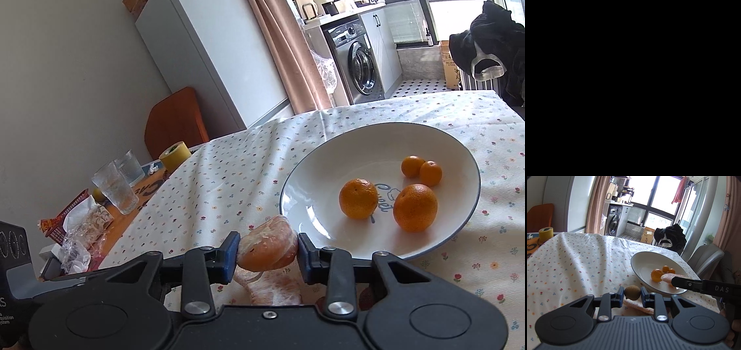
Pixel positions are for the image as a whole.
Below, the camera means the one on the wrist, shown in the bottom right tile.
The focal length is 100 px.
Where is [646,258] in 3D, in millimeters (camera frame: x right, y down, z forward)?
(47, -22, 343)

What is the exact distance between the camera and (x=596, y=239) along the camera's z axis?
1.398 ft

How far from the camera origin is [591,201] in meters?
0.869

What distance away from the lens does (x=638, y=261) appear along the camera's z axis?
0.314 meters

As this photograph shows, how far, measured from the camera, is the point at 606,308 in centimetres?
7.0

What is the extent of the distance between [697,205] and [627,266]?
156.4 cm

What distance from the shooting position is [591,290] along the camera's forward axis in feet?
0.661

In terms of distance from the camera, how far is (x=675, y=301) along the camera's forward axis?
3.08 inches

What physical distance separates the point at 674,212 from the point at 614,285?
270.4cm

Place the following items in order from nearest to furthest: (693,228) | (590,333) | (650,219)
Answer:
(590,333) < (693,228) < (650,219)

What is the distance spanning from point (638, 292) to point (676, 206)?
108.73 inches

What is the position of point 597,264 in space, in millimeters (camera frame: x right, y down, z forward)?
(-105, -3, 285)

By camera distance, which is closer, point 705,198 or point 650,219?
point 705,198

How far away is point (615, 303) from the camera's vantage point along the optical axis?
97mm

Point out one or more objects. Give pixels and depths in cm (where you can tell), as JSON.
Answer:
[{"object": "white plate", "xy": [643, 259], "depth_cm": 33.5}, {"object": "yellow tape roll", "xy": [545, 233]}, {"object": "small brown round fruit", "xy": [632, 292], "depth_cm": 12.9}, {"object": "grey chair", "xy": [706, 259]}]

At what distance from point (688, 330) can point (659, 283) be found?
0.799ft

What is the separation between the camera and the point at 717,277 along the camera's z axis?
36.49 inches

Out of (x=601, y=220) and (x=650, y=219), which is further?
(x=650, y=219)
